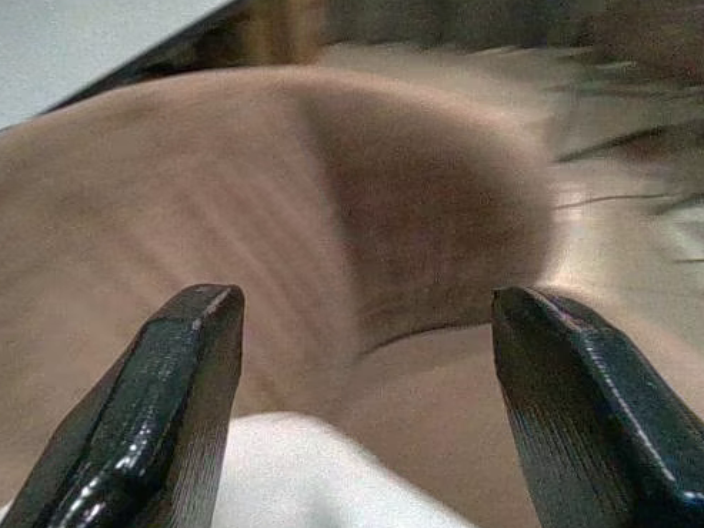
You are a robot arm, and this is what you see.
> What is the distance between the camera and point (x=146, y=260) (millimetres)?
approx. 469 mm
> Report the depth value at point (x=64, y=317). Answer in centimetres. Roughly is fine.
approx. 40 cm
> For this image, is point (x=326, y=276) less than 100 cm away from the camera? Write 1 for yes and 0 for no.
1
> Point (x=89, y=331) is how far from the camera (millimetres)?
approx. 410 mm
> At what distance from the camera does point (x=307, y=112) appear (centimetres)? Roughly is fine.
approx. 60 cm
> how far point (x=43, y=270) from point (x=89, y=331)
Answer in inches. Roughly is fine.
approx. 2 in
